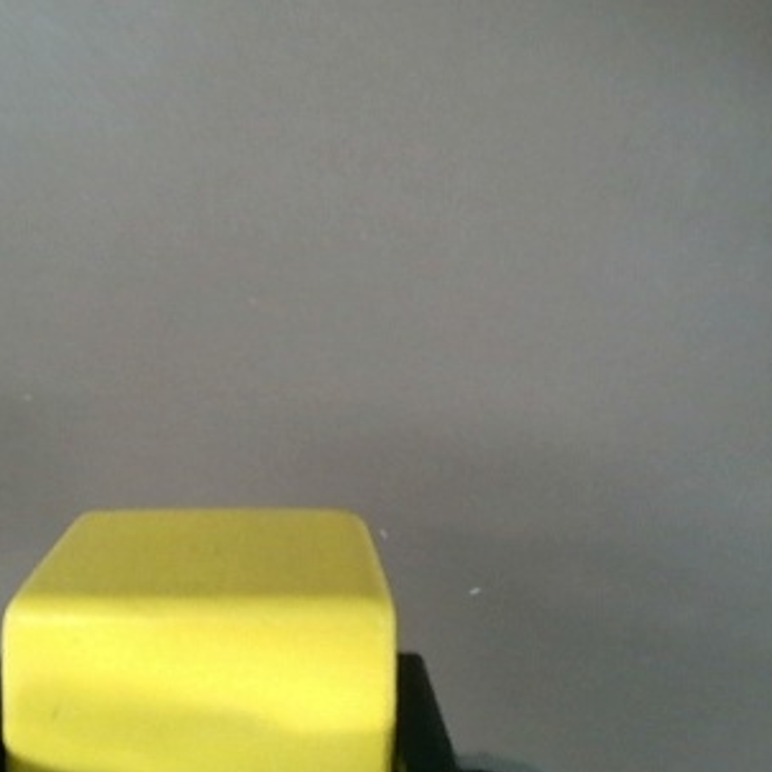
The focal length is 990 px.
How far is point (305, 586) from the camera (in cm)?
13.5
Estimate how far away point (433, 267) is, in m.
0.310
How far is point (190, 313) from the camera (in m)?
0.313
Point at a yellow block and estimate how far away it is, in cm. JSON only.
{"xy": [203, 655], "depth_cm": 12.8}
